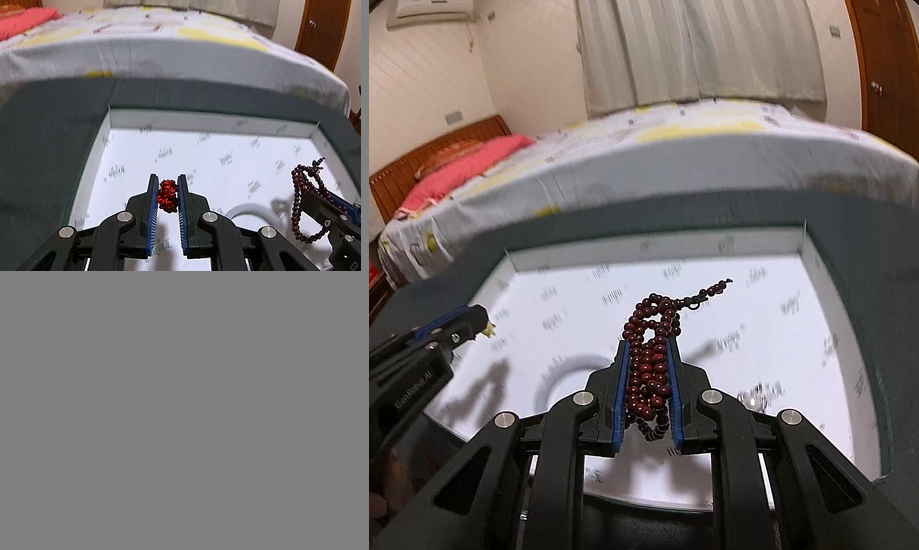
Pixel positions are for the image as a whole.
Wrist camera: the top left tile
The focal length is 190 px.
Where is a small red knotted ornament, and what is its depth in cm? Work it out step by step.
Location: (167, 195)
Edges: (167, 179), (167, 213)
Apparent size = 213 − 179 = 34 px
Physical size ≈ 2.1 cm
Depth = focal length × physical size / apparent size = 190 × 2.1 / 34 = 11.7 cm
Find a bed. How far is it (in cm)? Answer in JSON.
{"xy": [137, 40], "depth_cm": 40.7}
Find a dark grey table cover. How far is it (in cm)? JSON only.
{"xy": [15, 166], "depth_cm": 17.6}
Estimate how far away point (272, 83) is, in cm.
43.4
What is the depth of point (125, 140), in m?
0.23
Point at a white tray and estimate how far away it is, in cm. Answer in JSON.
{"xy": [199, 120], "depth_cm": 23.9}
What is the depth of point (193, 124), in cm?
24.2
